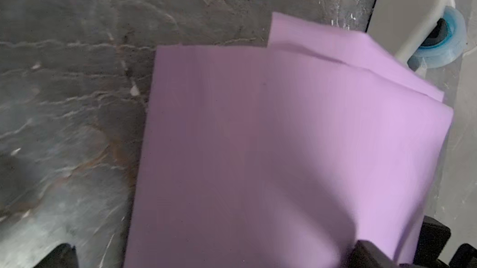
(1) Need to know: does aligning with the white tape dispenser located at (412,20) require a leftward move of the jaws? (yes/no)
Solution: no
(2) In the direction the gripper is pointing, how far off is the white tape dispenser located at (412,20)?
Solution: 18.2 centimeters
